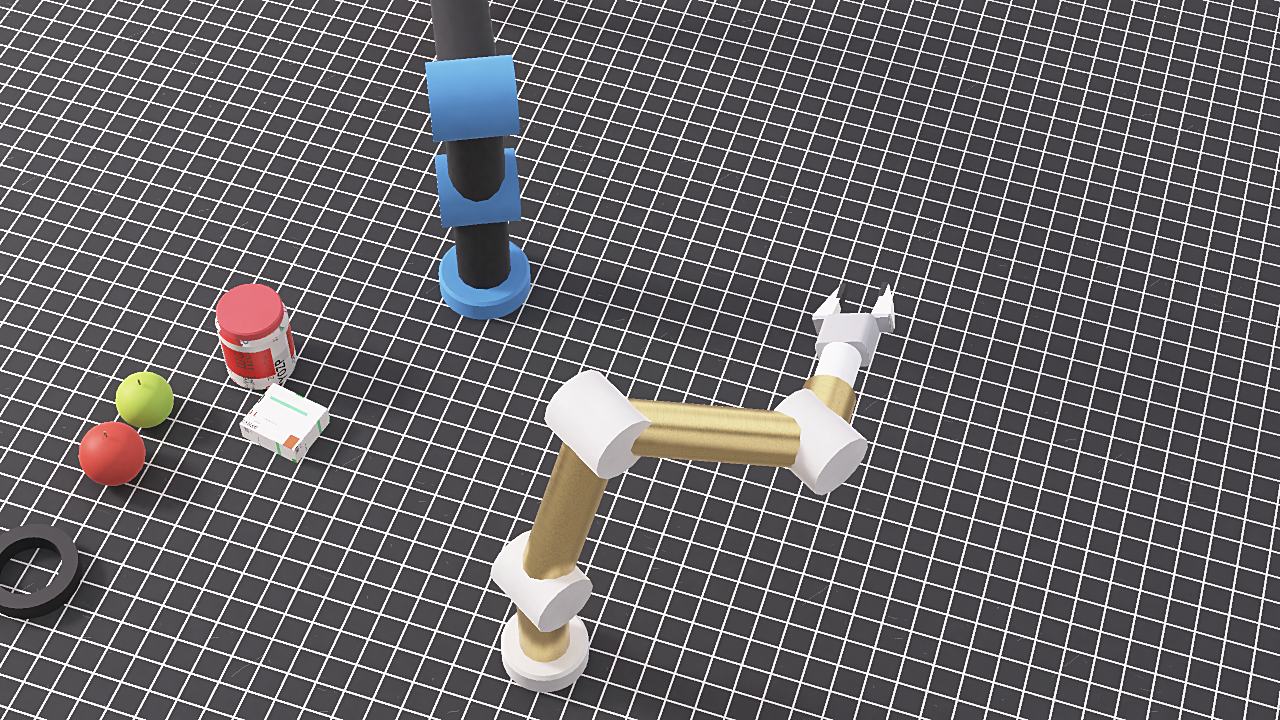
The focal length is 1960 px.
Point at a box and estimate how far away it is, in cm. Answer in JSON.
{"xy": [285, 422], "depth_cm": 236.8}
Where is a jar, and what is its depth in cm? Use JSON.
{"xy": [255, 336], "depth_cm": 234.8}
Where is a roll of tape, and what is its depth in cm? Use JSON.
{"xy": [57, 587], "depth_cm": 223.1}
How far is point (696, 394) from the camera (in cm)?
243.6
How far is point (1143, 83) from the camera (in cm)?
277.4
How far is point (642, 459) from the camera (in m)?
2.38
